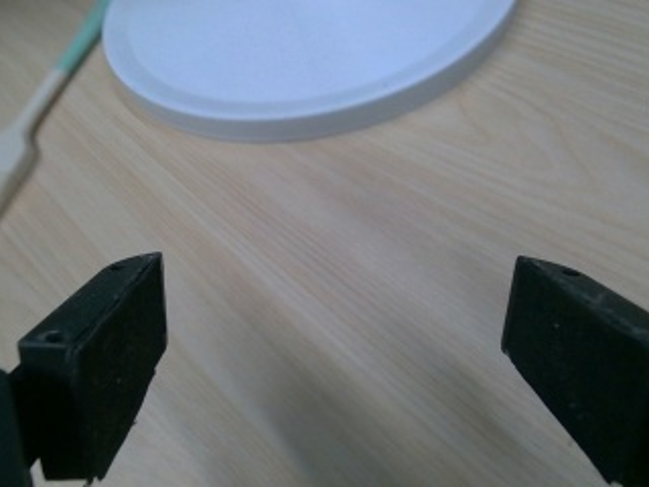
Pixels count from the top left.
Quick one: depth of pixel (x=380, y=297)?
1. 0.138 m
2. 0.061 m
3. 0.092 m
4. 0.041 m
1
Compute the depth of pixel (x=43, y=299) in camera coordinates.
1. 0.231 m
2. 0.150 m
2
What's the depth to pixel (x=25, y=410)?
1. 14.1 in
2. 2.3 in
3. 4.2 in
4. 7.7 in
2
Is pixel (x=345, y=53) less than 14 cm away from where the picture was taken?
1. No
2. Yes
1
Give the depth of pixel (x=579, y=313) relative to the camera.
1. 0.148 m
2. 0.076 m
2
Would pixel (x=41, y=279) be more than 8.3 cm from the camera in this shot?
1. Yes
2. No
1
